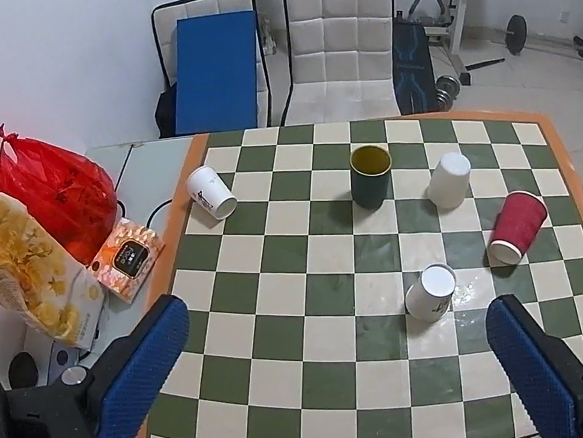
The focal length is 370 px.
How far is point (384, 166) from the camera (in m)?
0.649
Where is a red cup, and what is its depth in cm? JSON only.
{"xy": [517, 225], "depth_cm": 58.9}
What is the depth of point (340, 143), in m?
0.814
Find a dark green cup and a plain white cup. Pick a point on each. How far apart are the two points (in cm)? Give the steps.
Dark green cup: pixel (370, 163), depth ≈ 66.5 cm
Plain white cup: pixel (204, 187), depth ≈ 66.9 cm
Difference in the image plane ≈ 31.6 cm
Depth difference = 66.9 - 66.5 = 0.4 cm
Distance = sqrt(difference in the image plane^2 + depth difference^2) = sqrt(31.6^2 + 0.4^2) = 31.6 cm
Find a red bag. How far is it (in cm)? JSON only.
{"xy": [64, 190], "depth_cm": 56.7}
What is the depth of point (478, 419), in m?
0.452
